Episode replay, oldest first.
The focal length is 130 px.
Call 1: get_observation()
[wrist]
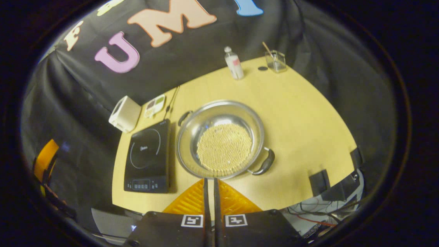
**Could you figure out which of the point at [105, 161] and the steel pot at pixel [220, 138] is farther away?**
point at [105, 161]

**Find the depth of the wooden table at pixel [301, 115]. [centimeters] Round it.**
36

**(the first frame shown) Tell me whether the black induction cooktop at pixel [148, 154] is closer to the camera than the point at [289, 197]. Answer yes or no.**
no

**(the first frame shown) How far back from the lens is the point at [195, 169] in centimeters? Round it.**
34

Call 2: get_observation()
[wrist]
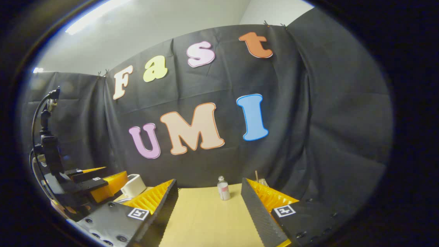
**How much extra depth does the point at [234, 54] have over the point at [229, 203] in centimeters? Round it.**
13

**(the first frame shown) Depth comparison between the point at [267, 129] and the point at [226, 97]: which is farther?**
point at [226, 97]

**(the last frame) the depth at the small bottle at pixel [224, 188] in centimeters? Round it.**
60

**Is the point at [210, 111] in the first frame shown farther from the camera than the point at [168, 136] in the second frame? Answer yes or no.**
no

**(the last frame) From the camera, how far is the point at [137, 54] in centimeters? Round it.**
75

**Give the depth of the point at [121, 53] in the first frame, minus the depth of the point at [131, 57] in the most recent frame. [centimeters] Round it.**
-33

